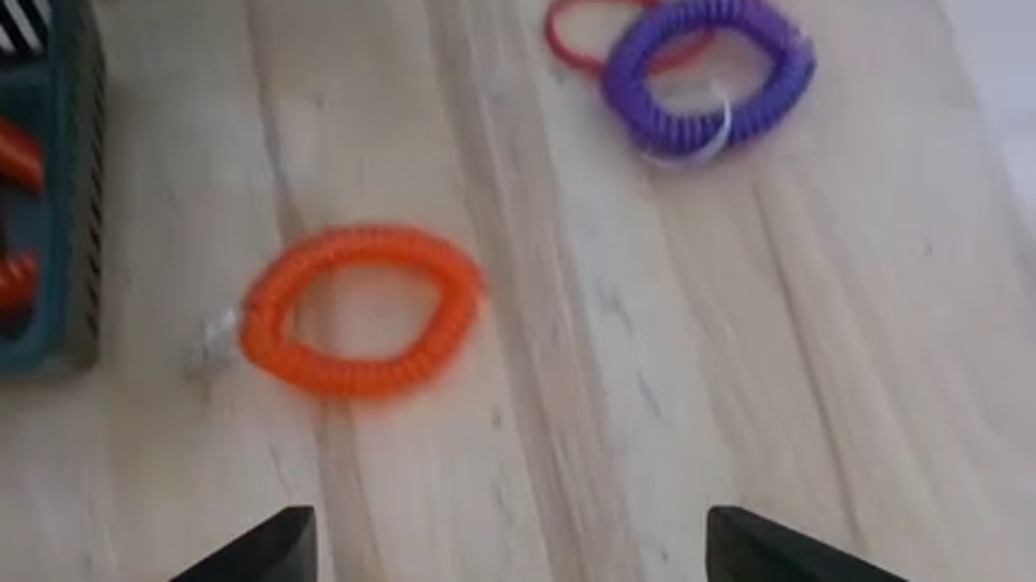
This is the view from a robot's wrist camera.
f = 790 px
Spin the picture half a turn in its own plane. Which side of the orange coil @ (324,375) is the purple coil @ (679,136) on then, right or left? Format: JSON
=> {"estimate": "left"}
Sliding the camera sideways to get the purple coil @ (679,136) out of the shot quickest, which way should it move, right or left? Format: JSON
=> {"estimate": "left"}
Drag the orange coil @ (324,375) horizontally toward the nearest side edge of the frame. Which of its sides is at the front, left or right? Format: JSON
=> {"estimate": "left"}
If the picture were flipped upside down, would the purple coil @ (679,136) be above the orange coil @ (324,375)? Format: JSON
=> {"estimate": "no"}
